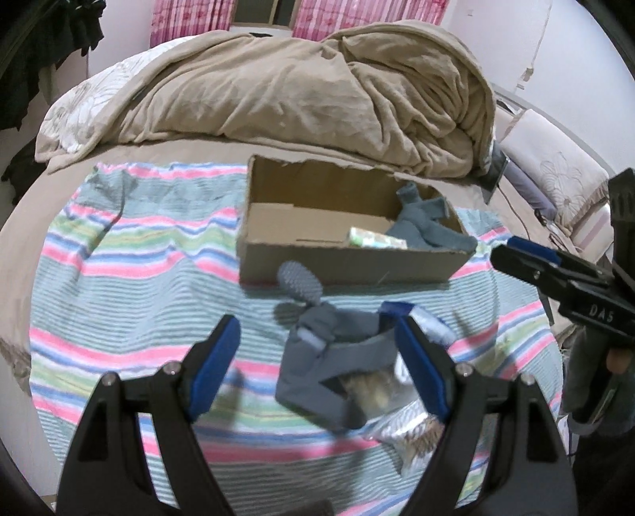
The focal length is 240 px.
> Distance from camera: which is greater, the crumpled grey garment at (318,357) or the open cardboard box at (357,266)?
The open cardboard box.
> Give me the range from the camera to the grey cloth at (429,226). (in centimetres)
27.2 centimeters.
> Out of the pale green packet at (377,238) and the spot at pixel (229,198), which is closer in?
The pale green packet at (377,238).
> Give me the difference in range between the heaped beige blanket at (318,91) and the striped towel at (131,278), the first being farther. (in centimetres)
20.1 centimeters.
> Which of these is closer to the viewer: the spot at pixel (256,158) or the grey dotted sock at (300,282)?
The grey dotted sock at (300,282).
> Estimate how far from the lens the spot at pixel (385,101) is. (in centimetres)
43.3 centimeters.
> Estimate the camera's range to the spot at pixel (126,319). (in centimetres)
17.7 centimeters.
